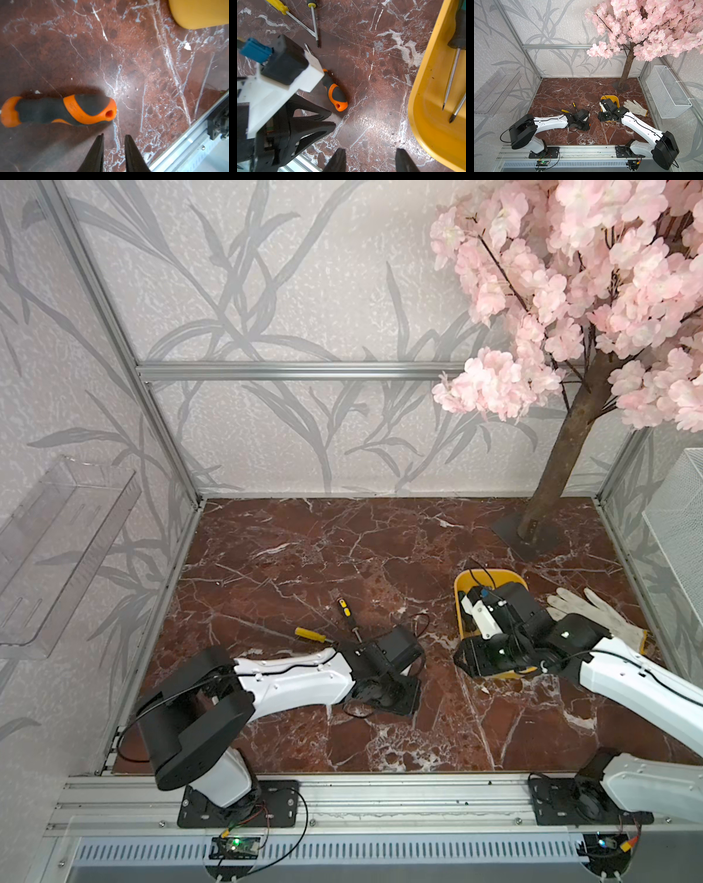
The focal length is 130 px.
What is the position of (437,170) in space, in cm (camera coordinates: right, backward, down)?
(12.6, -17.6, 11.4)

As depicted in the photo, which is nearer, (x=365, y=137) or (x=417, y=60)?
(x=417, y=60)

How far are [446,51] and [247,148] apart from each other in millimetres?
256

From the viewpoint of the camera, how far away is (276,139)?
150 millimetres

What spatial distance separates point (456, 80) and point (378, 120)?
0.129m

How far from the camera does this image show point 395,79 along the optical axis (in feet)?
0.643

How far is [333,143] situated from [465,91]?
0.234m

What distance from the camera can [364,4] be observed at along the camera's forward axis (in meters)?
0.213

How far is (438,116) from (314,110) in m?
0.185

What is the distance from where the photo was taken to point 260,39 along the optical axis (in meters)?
0.347

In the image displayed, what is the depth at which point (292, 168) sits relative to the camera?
31.6cm

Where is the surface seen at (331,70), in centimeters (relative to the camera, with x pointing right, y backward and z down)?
(-3.7, -25.4, -2.7)

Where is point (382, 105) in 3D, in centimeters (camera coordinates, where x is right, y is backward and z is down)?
(5.2, -21.0, 3.1)

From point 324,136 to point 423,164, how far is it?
0.516ft

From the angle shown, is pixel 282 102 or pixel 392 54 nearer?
pixel 282 102

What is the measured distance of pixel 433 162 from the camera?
0.178 metres

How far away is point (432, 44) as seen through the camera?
0.113 meters

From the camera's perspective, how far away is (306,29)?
27.6cm

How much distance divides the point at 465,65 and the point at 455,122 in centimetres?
7.3

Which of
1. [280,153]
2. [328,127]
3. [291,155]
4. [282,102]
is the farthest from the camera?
[328,127]

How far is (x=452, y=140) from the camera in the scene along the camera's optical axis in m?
0.147

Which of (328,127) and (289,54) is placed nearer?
(289,54)

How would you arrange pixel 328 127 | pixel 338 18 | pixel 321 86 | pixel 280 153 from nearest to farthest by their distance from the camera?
1. pixel 280 153
2. pixel 328 127
3. pixel 338 18
4. pixel 321 86
